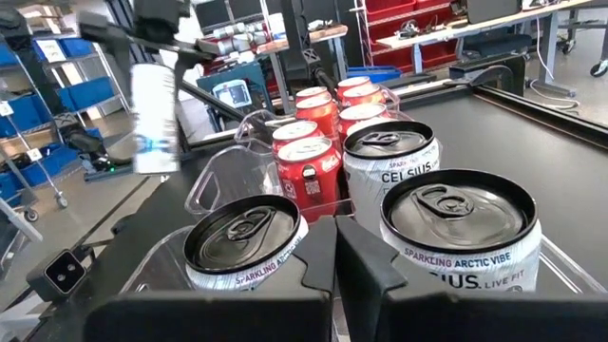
**need distance pixel <109, 95> to pixel <28, 154>
(1) 1.2 m
(2) 1.9 m
(3) 0.8 m**
(1)

**Find out if pixel <109, 95> is farther than 1.9 m from the camera
(1) No
(2) Yes**
(2)

**Work out how far pixel <60, 208> is from the camera's viewpoint.
(1) 6.1 m
(2) 3.2 m**
(2)

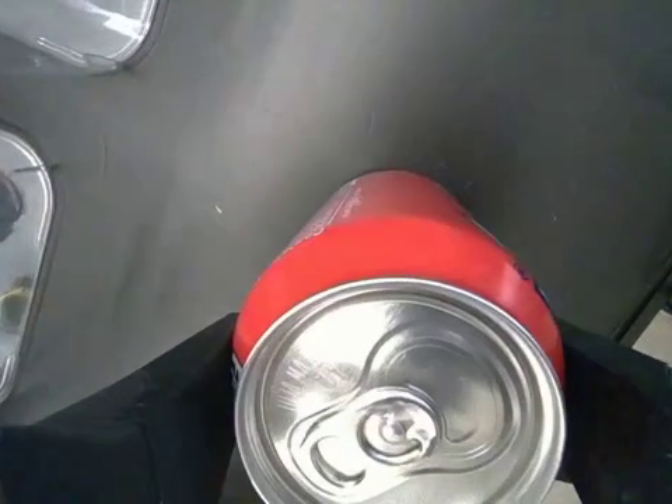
**Find out if pixel <408, 62> is farther than 0.4 m from the camera
(1) No
(2) Yes**
(1)

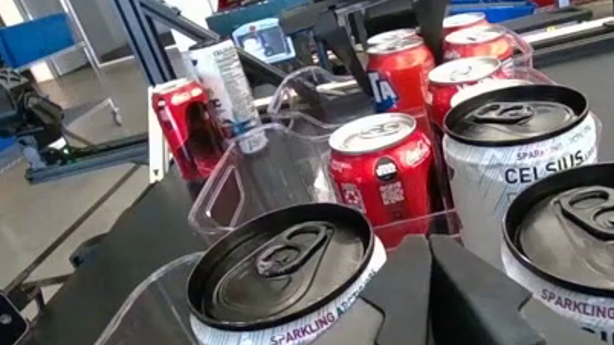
**Find out if pixel <67, 92> is farther than 11 m from the camera
(1) Yes
(2) No**
(2)

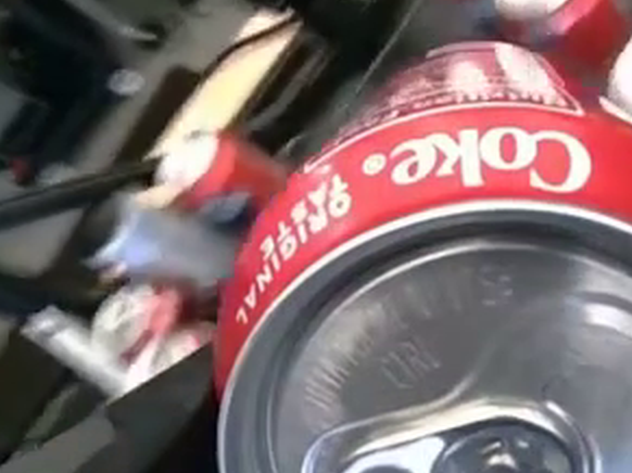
**Find out if pixel <190, 18> is farther than 1 m from the camera
(1) No
(2) Yes**
(2)

